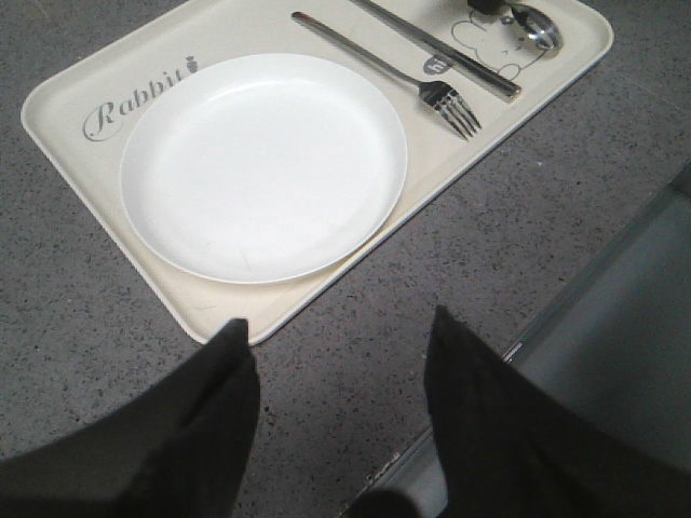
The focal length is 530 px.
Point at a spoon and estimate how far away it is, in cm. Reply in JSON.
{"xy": [538, 26], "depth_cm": 39.8}
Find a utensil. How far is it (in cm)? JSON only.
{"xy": [437, 94], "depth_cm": 36.3}
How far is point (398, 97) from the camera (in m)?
0.385
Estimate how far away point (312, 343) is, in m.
0.298
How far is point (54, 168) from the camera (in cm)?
36.9
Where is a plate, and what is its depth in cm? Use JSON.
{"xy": [262, 169], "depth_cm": 35.5}
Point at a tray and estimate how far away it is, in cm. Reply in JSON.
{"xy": [80, 116], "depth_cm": 38.8}
